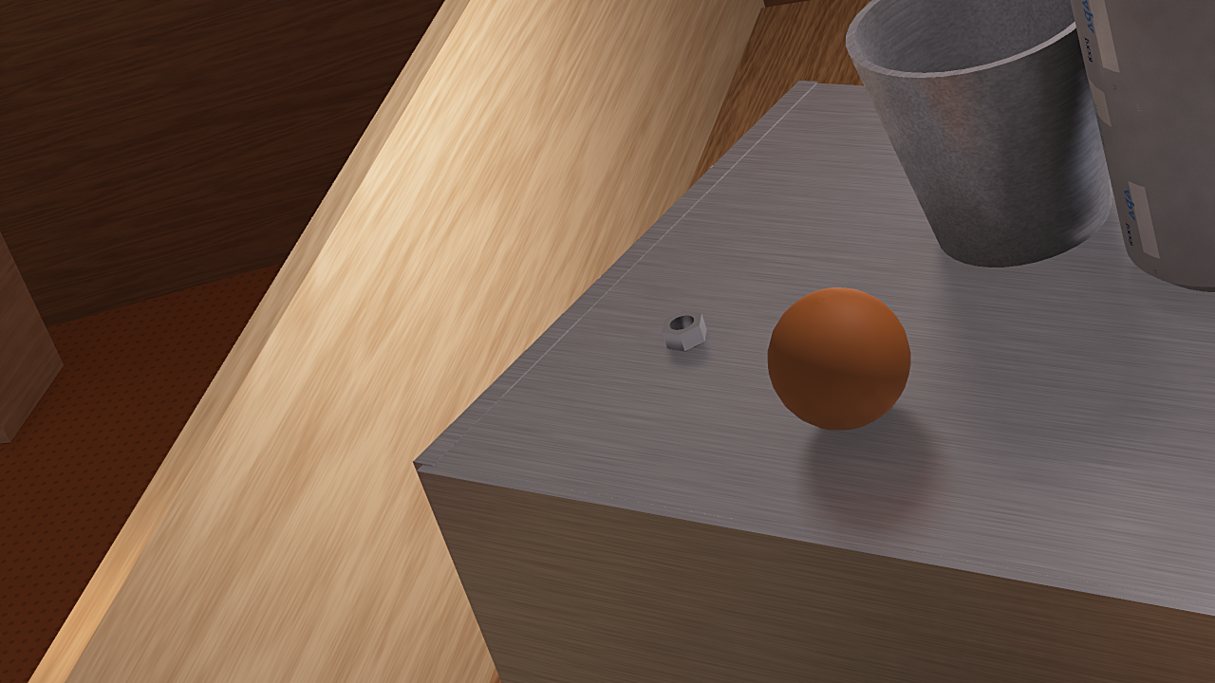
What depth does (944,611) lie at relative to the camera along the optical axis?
739 millimetres

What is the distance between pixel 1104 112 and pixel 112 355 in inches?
122.94

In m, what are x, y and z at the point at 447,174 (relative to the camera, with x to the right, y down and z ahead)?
(-0.100, -0.104, 1.646)

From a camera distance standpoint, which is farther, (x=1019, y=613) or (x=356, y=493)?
(x=356, y=493)

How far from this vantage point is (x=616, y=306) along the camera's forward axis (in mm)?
900

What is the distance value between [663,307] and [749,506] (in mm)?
129

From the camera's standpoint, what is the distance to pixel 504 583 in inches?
33.77

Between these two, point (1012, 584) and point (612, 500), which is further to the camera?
point (612, 500)

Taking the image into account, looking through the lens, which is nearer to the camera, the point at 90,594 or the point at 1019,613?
the point at 1019,613

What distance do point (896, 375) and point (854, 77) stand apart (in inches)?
55.45

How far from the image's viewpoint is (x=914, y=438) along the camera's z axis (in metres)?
0.78

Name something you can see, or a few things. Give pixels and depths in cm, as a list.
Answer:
- ball [838,359]: 77.0 cm

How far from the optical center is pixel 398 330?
1553 millimetres

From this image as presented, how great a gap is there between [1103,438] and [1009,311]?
3.20 inches

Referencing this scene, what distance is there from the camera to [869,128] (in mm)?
955

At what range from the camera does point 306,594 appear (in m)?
1.41

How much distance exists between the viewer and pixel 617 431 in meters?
0.83

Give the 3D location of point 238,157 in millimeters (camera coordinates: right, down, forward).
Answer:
(-529, -264, 3789)
